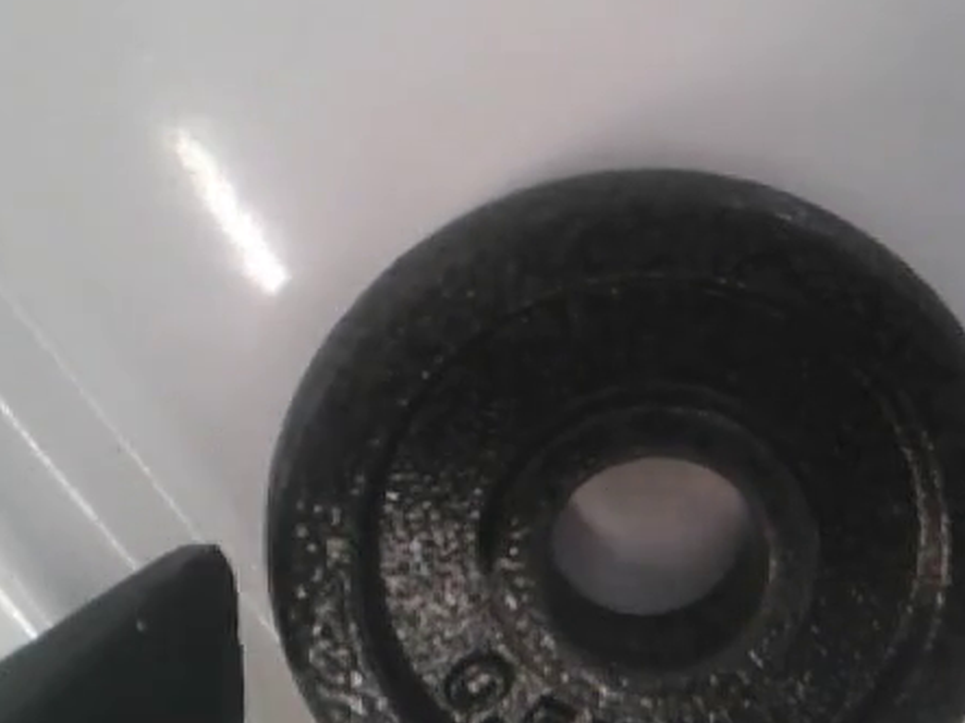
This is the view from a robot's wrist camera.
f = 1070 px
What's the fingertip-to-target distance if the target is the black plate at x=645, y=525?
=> Estimated at 25 millimetres.
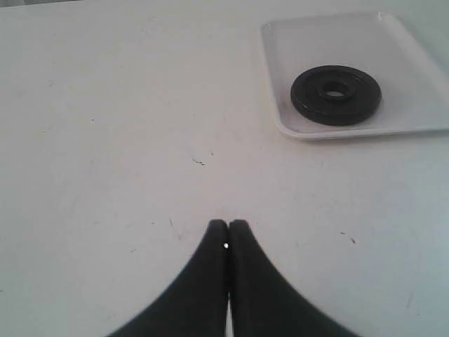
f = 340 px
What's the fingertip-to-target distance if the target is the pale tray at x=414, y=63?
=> Estimated at 401 millimetres.
